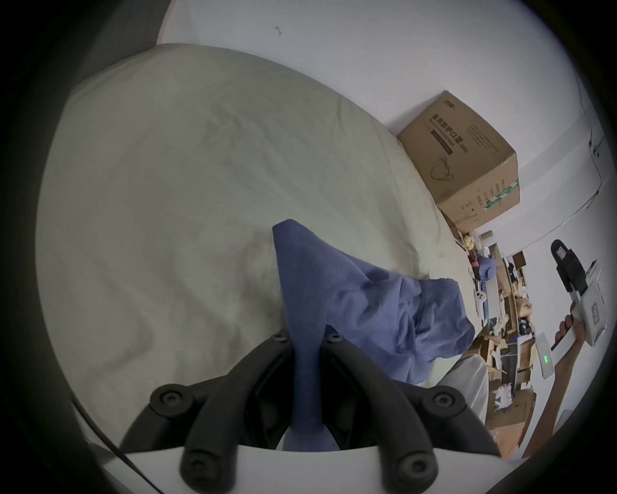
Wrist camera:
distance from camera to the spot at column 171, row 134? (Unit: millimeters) 164 mm.
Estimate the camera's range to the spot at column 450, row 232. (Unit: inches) 26.5 in.
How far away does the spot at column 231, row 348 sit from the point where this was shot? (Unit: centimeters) 12.6 cm.
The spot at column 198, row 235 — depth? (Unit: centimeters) 14.8 cm.
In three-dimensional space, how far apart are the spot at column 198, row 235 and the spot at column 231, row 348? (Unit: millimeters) 103 mm.
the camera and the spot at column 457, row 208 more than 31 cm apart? Yep.
